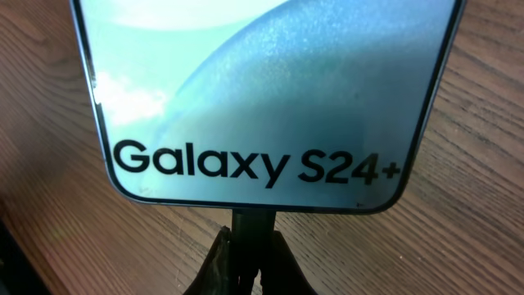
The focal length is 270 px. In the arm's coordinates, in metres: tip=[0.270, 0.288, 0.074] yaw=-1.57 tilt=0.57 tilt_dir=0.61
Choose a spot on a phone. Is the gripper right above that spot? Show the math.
Phone: at (263, 97)
Where the gripper would land: (259, 243)
Offset right in the image ≈ 0.013 m
Offset up in the image ≈ 0.044 m
Image right, in the arm's axes = (cos(yaw), sin(yaw)) = (cos(-1.57), sin(-1.57)) = (0.001, -1.000)
Image up, in the arm's axes = (-sin(yaw), cos(yaw)) = (1.000, 0.001)
Move = offset right × image right + offset up × image up = 0.013 × (0.001, -1.000) + 0.044 × (1.000, 0.001) = (0.044, -0.013) m
New position = tip + move = (0.270, 0.288) + (0.044, -0.013) = (0.314, 0.275) m
Distance to move = √(0.044² + (-0.013)²) = 0.046 m
Lined up (within 0.02 m)? 0.046 ≥ 0.02, so no
